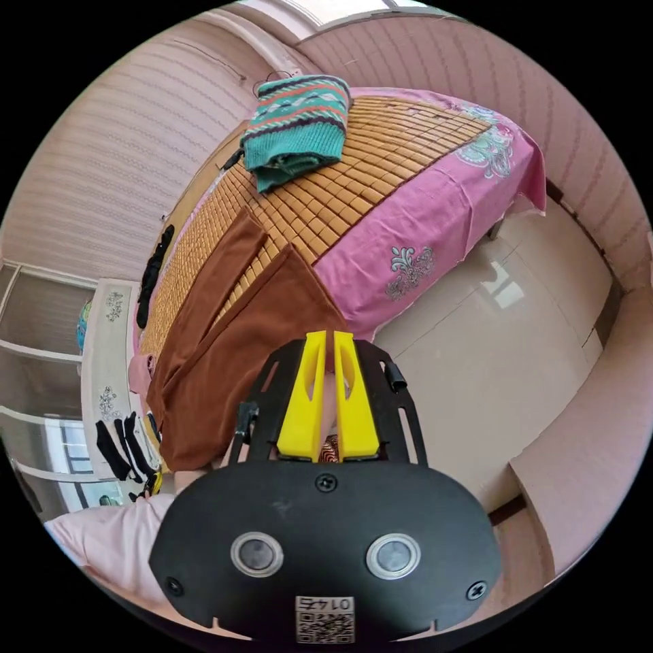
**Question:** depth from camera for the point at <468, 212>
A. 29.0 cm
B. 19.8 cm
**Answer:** B

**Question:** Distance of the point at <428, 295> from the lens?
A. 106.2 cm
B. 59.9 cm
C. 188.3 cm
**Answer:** B

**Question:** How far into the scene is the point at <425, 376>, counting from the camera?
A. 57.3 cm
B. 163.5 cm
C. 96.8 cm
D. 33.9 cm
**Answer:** A

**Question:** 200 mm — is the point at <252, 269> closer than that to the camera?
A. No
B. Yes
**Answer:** A

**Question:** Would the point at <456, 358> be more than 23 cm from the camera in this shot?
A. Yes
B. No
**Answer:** A

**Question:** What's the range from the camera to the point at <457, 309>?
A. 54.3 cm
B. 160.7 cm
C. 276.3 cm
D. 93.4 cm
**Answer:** A

